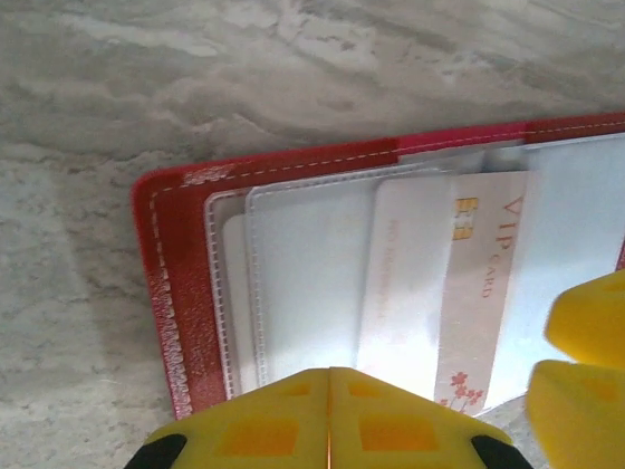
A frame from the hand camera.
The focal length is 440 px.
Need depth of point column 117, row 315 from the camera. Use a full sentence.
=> Looking through the camera, point column 117, row 315 is about 9 cm away.
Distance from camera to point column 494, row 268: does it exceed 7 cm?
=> yes
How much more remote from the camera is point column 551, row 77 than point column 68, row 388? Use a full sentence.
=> Point column 551, row 77 is more remote from the camera than point column 68, row 388 by 2 cm.
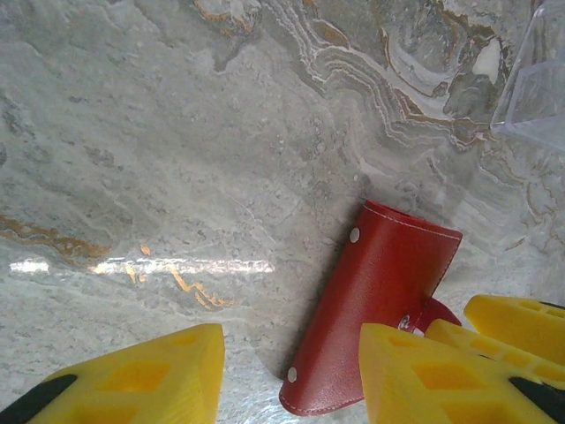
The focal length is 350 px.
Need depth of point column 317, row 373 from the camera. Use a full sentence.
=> Looking through the camera, point column 317, row 373 is about 16 cm away.
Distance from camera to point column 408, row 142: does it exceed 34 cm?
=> no
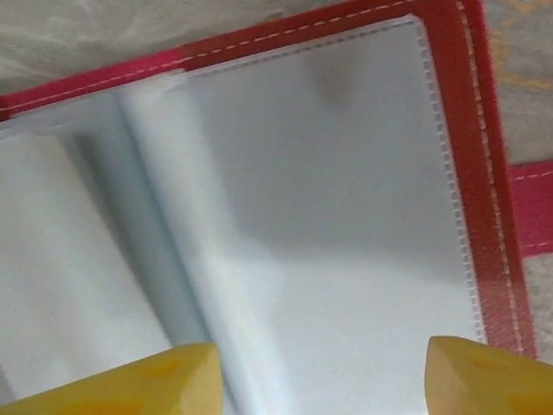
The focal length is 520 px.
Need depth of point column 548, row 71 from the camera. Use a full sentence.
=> Looking through the camera, point column 548, row 71 is about 10 cm away.
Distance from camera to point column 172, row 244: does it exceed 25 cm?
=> no
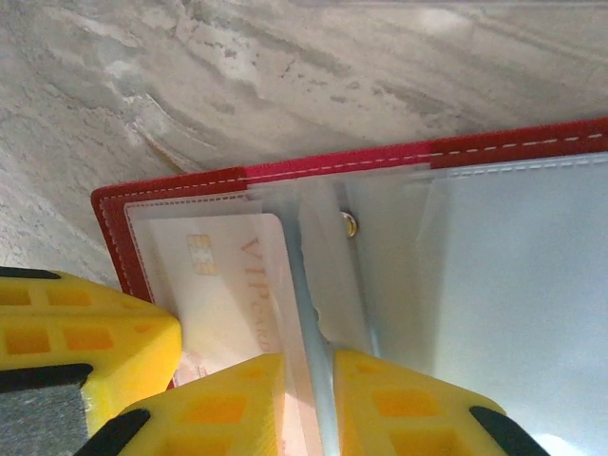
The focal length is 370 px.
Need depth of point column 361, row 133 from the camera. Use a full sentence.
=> Looking through the camera, point column 361, row 133 is about 8 cm away.
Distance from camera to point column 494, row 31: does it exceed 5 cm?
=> yes
